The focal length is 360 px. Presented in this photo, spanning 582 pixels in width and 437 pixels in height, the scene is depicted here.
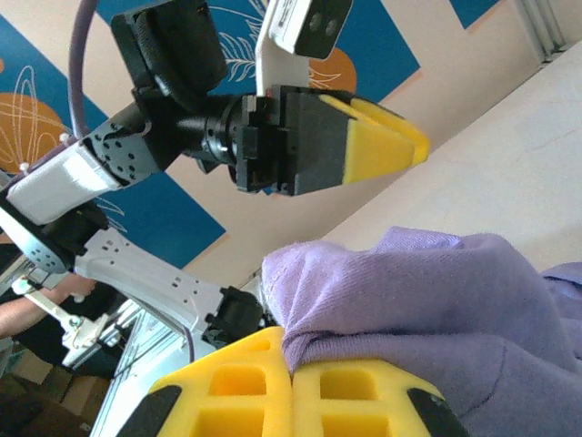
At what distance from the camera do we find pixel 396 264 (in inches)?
2.96

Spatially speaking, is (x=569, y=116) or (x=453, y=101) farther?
(x=453, y=101)

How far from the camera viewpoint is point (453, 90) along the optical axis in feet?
2.45

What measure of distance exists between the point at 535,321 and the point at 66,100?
2.577 ft

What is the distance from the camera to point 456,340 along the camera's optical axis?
3.10 inches

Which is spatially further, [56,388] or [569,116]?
[56,388]

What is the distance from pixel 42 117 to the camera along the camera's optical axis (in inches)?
26.31

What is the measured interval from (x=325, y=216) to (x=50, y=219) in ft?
1.78

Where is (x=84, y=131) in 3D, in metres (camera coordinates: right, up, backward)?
(-0.185, 0.078, -0.319)

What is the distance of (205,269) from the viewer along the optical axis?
2.747ft

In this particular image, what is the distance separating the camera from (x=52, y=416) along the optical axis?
255.9 cm

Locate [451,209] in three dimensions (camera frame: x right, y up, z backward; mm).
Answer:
(253, 13, -555)

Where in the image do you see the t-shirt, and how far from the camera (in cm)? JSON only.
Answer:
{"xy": [427, 291], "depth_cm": 7.5}

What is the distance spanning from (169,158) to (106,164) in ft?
0.21

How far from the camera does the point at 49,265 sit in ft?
1.50

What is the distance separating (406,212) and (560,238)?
0.830 feet

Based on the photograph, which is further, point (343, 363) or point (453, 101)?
point (453, 101)

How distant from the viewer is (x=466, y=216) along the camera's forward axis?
1.718 feet
